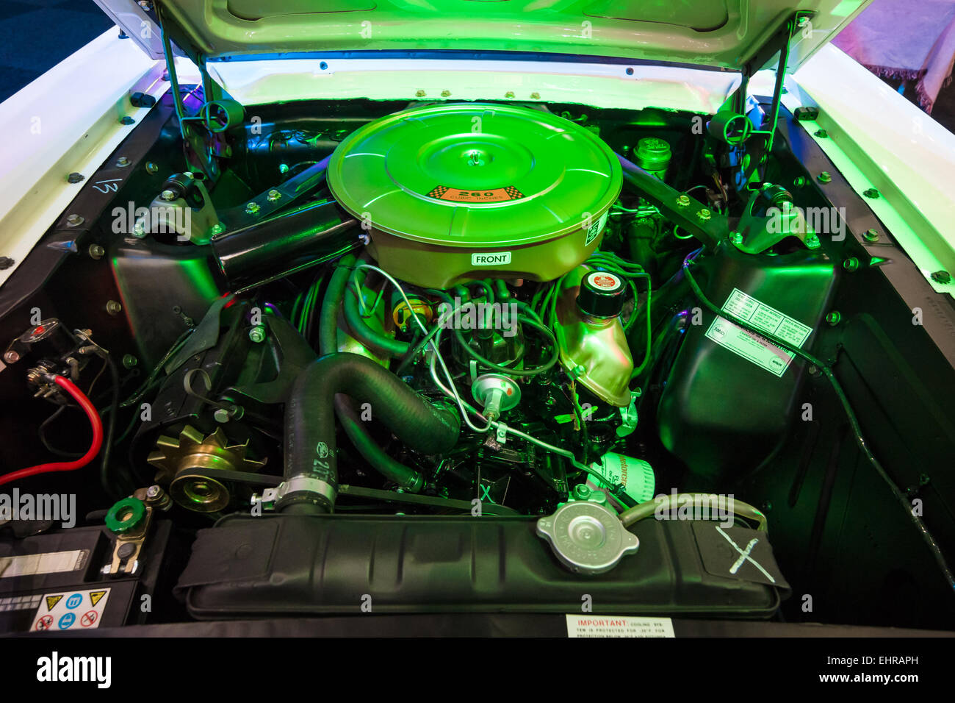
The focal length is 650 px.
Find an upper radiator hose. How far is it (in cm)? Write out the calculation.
Location: (322, 425)
Opposite edges: (286, 457), (413, 392)
Span in the image = √((413 − 286)² + (457 − 392)²) = 143 px
Actual span ≈ 15.3 cm
Distance from the camera = focal length × actual span / span in the image = 650 × 15.3 / 143 = 69.5 cm
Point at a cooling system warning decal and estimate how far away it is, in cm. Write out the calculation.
Location: (618, 626)
Opposite edges: (567, 624), (672, 627)
Span in the image = √((672 − 567)² + (627 − 624)²) = 105 px
Actual span ≈ 9.0 cm
Distance from the camera = focal length × actual span / span in the image = 650 × 9.0 / 105 = 55.7 cm
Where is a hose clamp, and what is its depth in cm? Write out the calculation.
Location: (299, 487)
Opposite edges: (261, 495), (335, 487)
Span in the image = √((335 − 261)² + (495 − 487)²) = 74 px
Actual span ≈ 7.2 cm
Distance from the camera = focal length × actual span / span in the image = 650 × 7.2 / 74 = 63.2 cm
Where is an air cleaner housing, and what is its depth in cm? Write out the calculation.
Location: (477, 193)
Opposite edges: (330, 187), (617, 195)
Span in the image = √((617 − 330)² + (195 − 187)²) = 287 px
Actual span ≈ 36.5 cm
Distance from the camera = focal length × actual span / span in the image = 650 × 36.5 / 287 = 82.7 cm
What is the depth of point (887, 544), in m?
0.73
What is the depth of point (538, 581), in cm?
57.3
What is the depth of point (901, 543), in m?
0.71
